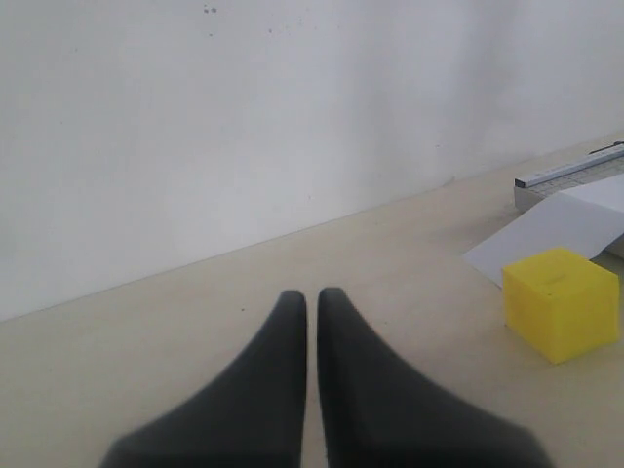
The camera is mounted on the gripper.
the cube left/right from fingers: right 19.2 cm
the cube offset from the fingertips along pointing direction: 19.9 cm
